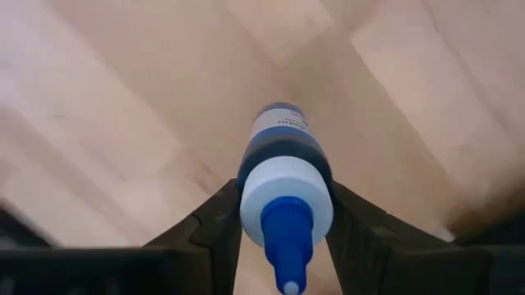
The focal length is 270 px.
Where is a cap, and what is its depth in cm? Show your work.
Pixel: (287, 220)
Edge pixels: (264, 245), (312, 245)
Size in the image = 312 − 264 = 48 px
Real size ≈ 1.3 cm
Distance from the camera = focal length × real size ÷ size in the image = 270 × 1.3 ÷ 48 = 7.3 cm
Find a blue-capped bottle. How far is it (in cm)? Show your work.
Pixel: (285, 174)
Edge pixels: (241, 200), (329, 196)
Size in the image = √((329 − 241)² + (200 − 196)²) = 88 px
Real size ≈ 2.7 cm
Distance from the camera = focal length × real size ÷ size in the image = 270 × 2.7 ÷ 88 = 8.3 cm
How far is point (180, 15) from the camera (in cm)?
18.0
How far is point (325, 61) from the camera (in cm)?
18.0
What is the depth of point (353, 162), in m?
0.203
